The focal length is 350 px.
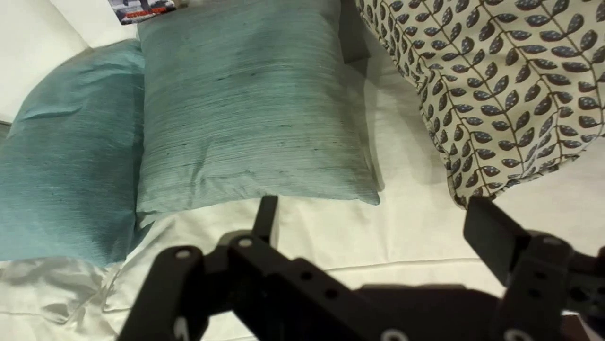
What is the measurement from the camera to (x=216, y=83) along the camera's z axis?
47.6 centimetres

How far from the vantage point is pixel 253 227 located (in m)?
0.128

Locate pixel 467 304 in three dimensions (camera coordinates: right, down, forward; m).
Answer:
(0.042, 0.034, 0.089)

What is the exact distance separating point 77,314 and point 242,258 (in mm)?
626

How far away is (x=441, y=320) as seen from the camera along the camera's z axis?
0.084 meters

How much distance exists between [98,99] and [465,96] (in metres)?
0.564

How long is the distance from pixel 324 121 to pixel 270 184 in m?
0.111

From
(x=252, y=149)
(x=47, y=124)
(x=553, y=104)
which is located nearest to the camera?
(x=553, y=104)

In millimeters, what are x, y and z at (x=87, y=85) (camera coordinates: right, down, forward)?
(-377, -150, 600)

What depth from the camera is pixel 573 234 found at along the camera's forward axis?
0.424m

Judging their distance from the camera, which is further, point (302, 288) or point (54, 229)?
point (54, 229)

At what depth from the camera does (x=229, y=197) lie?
482 millimetres

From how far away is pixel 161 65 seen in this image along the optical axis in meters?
0.523

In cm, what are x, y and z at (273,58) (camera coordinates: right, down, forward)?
(-4.3, -15.3, 46.6)

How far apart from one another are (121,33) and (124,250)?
0.396 metres

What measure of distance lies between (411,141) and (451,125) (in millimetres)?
83

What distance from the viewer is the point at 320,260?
0.525 m

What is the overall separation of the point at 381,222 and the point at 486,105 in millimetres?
207

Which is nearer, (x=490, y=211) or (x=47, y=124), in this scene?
(x=490, y=211)

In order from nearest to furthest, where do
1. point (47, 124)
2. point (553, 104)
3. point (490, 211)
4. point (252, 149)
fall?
point (490, 211) → point (553, 104) → point (252, 149) → point (47, 124)

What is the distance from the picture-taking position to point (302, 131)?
1.470ft

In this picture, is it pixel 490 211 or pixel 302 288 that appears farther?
pixel 490 211

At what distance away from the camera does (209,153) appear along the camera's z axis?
0.464 metres
